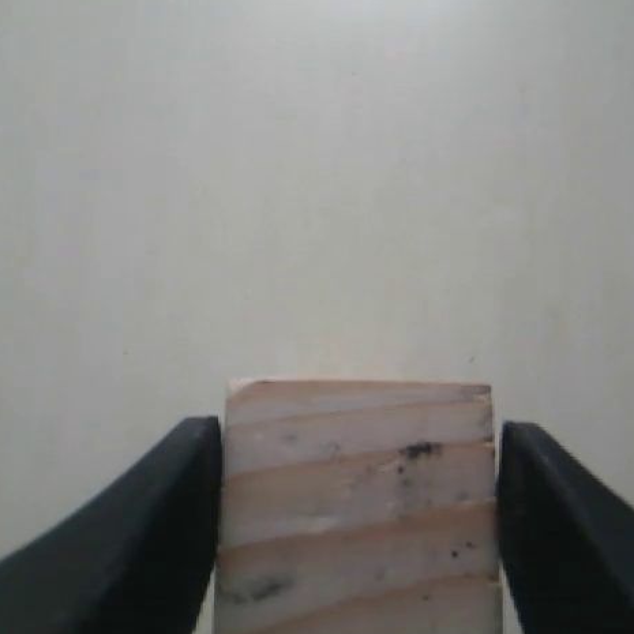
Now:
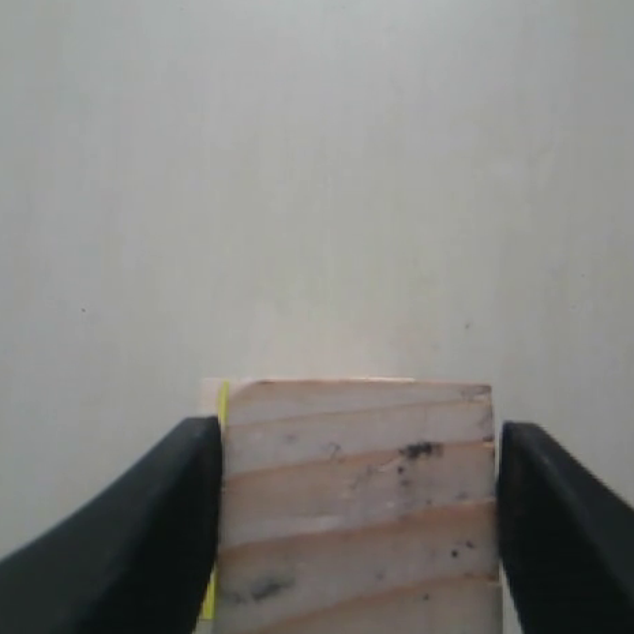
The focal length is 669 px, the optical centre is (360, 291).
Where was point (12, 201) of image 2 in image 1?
[64, 260]
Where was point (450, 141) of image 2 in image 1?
[452, 194]
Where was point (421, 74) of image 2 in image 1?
[425, 134]
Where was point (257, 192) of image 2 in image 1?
[277, 246]
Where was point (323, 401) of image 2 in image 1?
moved
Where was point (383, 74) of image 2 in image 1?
[390, 136]
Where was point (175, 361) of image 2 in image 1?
[205, 401]
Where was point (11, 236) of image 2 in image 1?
[63, 292]
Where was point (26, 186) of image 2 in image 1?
[76, 247]
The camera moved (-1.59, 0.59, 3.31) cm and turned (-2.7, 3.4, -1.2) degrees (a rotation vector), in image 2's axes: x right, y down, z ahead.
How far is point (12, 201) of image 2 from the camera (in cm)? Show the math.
Same point in image 1: (64, 260)
Lens distortion: small
Corrected for the turn = (64, 260) rotated by (2.7, -3.4, 1.2) degrees = (15, 220)
Shift in y = 220 - 201 = 19 px
Pixels from centre = 220 - 291 = -71 px
Depth = (focal length · move down - pixels from centre · move ahead) / shift = (669 · 0.59 - (-71) · 3.31) / 19 = (394.71 - (-235.01)) / 19 = 629.72 / 19 = 33.1 cm
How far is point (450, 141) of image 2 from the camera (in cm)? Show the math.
Same point in image 1: (452, 194)
Lens distortion: small
Corrected for the turn = (452, 194) rotated by (2.7, -3.4, 1.2) degrees = (415, 164)
Shift in x = 415 - 450 = -35 px
Pixels from centre = 415 - 360 = 55 px
Depth = (focal length · move right - pixels from centre · move ahead) / shift = (669 · (-1.59) - 55 · 3.31) / (-35) = (-1063.71 - 182.05) / (-35) = -1245.76 / (-35) = 35.6 cm
